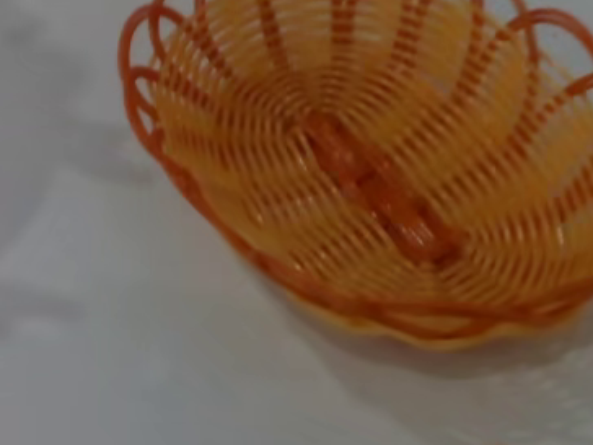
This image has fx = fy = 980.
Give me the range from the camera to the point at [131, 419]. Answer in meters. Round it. 0.27 m from the camera.
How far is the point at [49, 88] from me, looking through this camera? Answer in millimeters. The depth is 366 mm.
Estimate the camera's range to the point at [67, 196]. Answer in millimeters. The depth is 328 mm.
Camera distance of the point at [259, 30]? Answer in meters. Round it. It's 0.34 m away.
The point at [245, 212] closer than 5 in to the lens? No.
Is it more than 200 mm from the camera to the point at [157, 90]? Yes.
